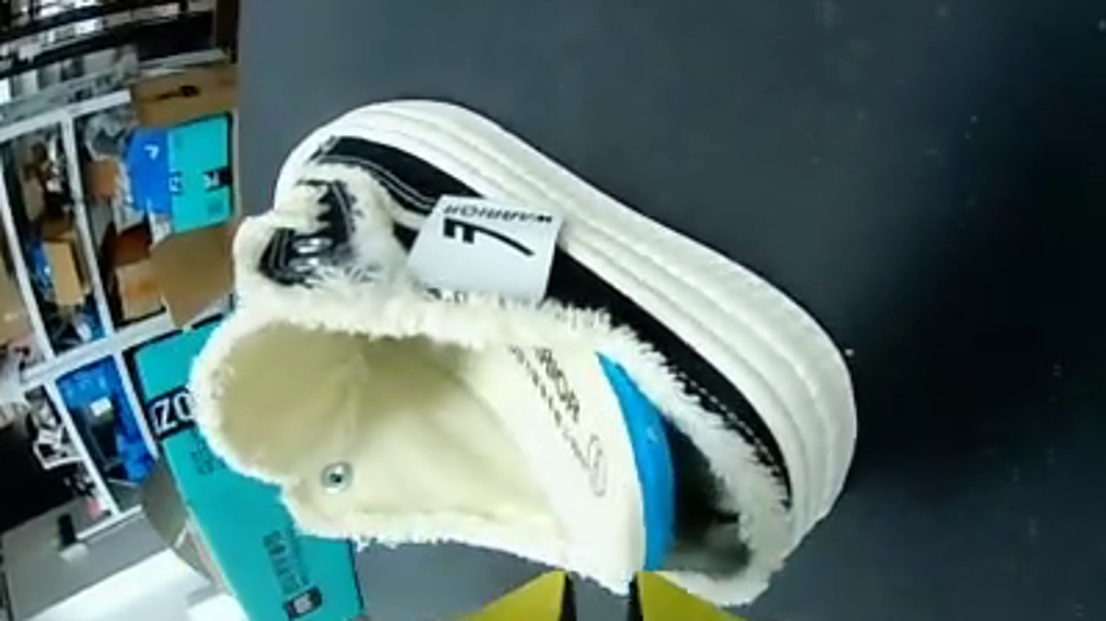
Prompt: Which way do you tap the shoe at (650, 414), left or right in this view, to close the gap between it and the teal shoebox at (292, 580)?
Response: left

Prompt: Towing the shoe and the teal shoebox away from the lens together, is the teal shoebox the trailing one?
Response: no

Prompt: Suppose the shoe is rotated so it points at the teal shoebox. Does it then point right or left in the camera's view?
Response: left

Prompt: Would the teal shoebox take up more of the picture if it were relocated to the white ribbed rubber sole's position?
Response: yes

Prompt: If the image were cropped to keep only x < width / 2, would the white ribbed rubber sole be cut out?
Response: yes

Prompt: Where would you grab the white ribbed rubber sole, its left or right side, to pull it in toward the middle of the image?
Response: left

